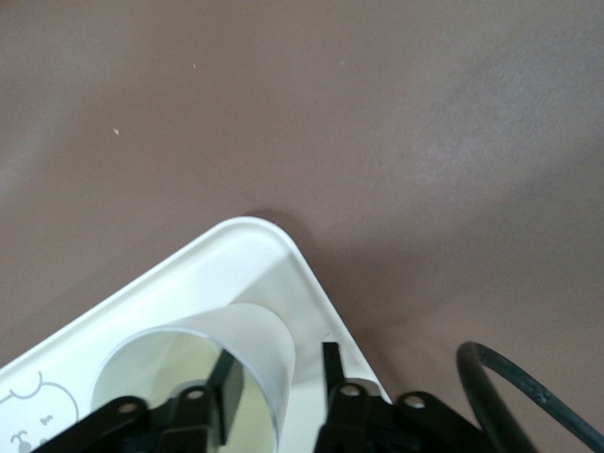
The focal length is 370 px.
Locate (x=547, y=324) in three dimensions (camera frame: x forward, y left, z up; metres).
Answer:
(0.189, -0.128, -0.050)

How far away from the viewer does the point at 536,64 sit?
0.611 feet

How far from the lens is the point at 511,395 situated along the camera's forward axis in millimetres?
193

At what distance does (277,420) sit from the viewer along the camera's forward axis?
129 mm

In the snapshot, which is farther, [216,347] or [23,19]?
[23,19]

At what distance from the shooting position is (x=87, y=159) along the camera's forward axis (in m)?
0.23

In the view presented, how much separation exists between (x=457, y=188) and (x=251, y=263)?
12.1cm

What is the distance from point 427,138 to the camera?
7.73 inches

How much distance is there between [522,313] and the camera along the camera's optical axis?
192 mm

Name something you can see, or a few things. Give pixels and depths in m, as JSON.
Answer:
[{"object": "cup", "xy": [256, 344], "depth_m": 0.153}]

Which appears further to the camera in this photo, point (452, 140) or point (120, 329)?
point (120, 329)

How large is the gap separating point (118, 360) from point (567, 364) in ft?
0.71

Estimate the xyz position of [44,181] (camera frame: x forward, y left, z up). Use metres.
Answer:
(0.236, 0.169, 0.030)

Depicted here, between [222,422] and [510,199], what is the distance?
0.17 m

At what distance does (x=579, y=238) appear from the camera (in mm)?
186

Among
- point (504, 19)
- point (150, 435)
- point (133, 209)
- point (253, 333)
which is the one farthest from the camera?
point (133, 209)

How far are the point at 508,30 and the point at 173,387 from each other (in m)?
0.25

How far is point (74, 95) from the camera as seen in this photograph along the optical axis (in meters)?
0.23
